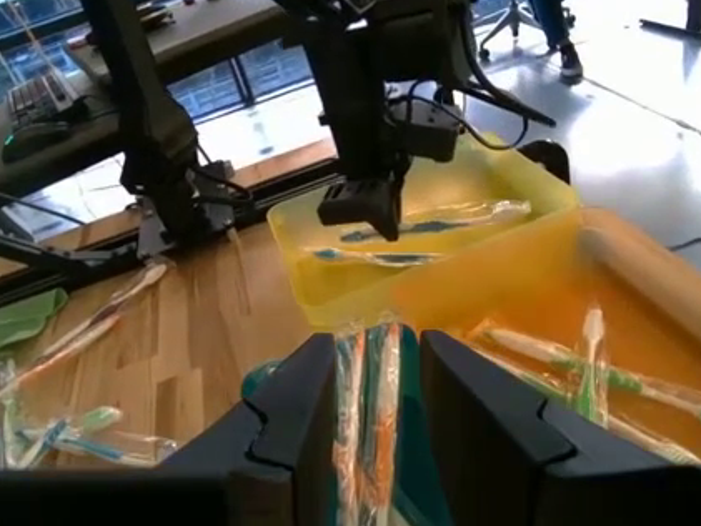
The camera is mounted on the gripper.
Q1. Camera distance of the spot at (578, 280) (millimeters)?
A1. 458mm

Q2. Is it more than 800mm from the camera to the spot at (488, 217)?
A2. No

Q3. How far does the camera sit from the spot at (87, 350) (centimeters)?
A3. 56.1cm

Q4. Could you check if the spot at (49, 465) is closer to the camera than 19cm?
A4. No

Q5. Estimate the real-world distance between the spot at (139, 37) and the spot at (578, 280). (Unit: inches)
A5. 19.0in

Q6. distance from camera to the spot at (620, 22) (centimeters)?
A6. 317.8cm

